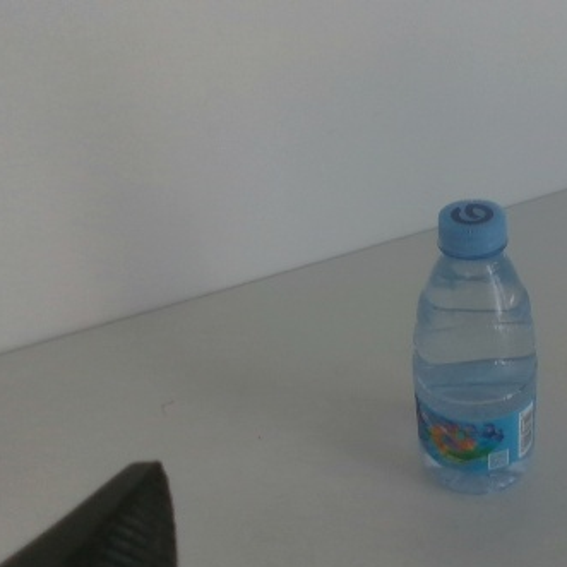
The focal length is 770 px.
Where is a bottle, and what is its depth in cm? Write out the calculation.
Location: (477, 328)
Edges: (415, 346), (533, 346)
Size in the image = 533 − 415 = 118 px
Real size ≈ 6.0 cm
Depth = focal length × real size ÷ size in the image = 770 × 6.0 ÷ 118 = 39.2 cm
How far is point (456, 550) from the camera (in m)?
0.409
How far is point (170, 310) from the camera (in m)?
0.629
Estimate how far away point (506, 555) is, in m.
0.403
